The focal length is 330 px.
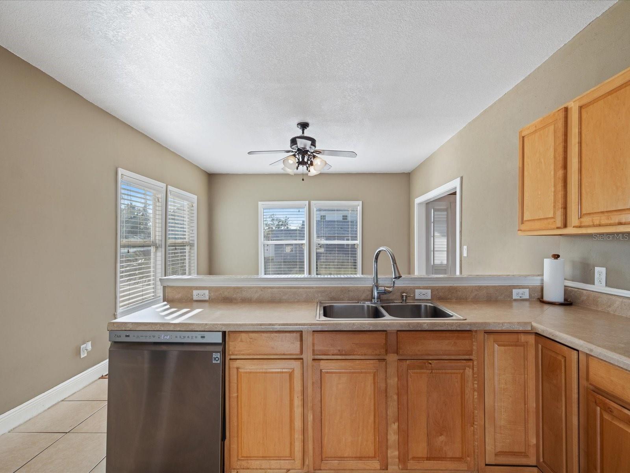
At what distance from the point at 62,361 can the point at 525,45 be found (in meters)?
4.24

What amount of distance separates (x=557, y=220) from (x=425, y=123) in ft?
7.18

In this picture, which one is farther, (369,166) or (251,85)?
(369,166)

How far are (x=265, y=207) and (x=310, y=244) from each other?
111 centimetres

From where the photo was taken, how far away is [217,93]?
2896 mm

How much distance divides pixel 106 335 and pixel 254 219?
3.44 metres

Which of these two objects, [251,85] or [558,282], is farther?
[251,85]

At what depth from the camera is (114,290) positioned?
3465 millimetres

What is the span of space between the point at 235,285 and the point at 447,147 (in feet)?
11.1

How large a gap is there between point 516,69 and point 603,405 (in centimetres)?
230

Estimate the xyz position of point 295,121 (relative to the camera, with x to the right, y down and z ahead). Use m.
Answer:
(-0.21, -1.24, 3.57)

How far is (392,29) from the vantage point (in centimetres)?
203

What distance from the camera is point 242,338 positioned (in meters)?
1.76

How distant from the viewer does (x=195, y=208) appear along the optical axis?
563 cm

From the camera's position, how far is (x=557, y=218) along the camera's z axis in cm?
182

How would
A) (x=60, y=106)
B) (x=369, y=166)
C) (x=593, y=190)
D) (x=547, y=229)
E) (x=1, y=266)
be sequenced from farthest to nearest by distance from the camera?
(x=369, y=166) > (x=60, y=106) > (x=1, y=266) > (x=547, y=229) > (x=593, y=190)

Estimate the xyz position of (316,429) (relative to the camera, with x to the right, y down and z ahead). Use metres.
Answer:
(0.01, 1.02, 1.75)

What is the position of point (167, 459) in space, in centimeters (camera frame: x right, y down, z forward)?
(-76, 115, 170)

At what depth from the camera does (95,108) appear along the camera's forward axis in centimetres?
320

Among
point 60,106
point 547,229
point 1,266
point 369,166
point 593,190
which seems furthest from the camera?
point 369,166

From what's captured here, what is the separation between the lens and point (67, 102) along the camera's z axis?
2.85 metres

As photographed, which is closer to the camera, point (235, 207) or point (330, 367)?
point (330, 367)

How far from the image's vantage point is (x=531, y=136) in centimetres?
204
